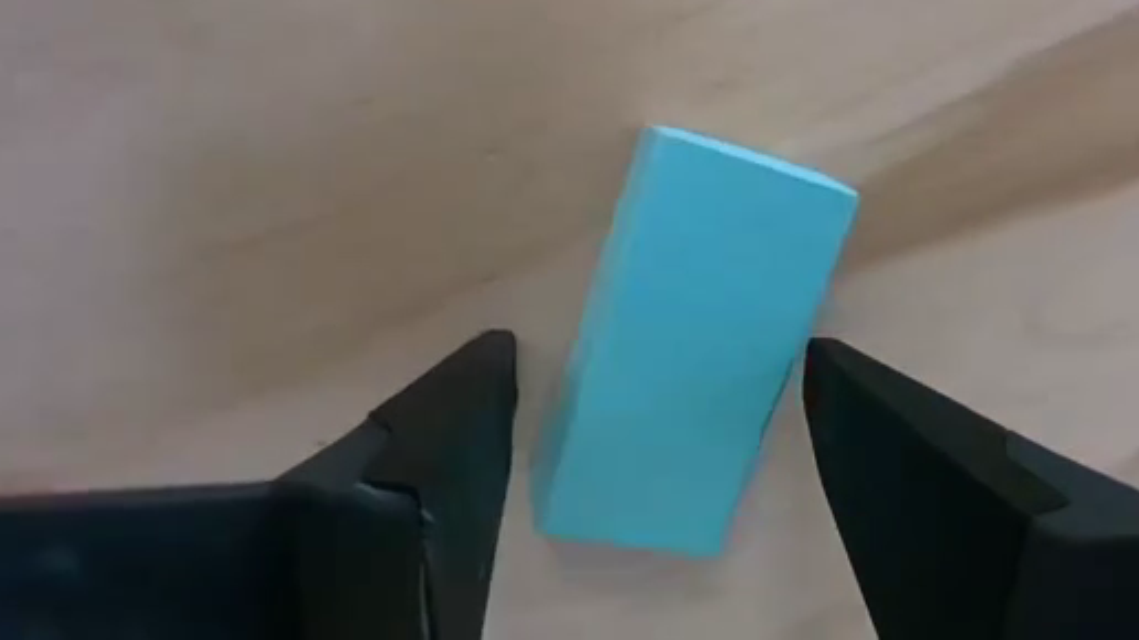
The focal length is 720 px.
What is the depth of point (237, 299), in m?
0.092
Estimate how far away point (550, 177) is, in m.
0.092
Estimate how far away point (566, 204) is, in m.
0.093
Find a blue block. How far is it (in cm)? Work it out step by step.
Pixel: (733, 219)
Edge pixels: (625, 543), (755, 153)
Span in the image = √((755 - 625)² + (543 - 153)²) = 411 px
Real span ≈ 5.5 cm
Depth = focal length · real span / span in the image = 720 · 5.5 / 411 = 9.6 cm
